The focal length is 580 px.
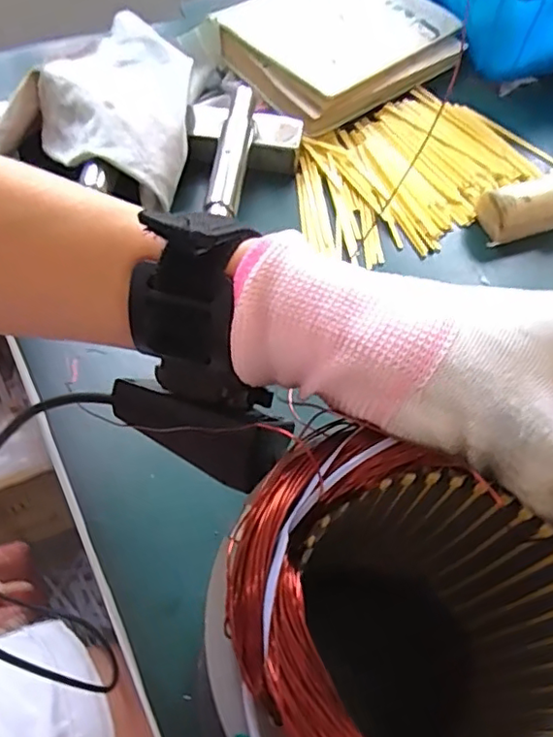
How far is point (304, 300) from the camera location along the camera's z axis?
0.584ft

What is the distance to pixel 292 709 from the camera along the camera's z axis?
0.461 feet

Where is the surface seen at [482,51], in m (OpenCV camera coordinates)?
(0.195, -0.292, 0.623)

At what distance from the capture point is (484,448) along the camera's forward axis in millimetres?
163

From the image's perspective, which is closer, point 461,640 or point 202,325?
point 202,325

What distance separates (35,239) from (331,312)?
0.338 ft

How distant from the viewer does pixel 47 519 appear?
96.9cm

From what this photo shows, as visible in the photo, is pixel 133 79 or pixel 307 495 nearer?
pixel 307 495

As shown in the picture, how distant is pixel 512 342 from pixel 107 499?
0.255 meters

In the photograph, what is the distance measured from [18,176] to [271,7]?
47.0 cm

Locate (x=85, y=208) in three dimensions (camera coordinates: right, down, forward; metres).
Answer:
(-0.062, -0.050, 0.199)

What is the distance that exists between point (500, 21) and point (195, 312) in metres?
0.550

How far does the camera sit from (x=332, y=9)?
62.9cm

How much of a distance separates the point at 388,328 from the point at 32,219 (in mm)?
121

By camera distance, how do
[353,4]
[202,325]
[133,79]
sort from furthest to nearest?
1. [353,4]
2. [133,79]
3. [202,325]

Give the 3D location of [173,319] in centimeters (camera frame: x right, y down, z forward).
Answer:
(-3.3, -1.4, 19.0)

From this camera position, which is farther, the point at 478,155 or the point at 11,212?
the point at 478,155

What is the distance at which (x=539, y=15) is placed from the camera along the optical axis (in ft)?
1.900

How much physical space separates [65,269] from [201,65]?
0.424 metres

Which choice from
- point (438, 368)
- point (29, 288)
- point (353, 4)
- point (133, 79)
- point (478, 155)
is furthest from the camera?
point (353, 4)

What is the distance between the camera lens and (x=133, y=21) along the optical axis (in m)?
0.511

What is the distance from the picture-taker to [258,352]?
0.190 m

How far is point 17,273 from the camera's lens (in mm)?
211
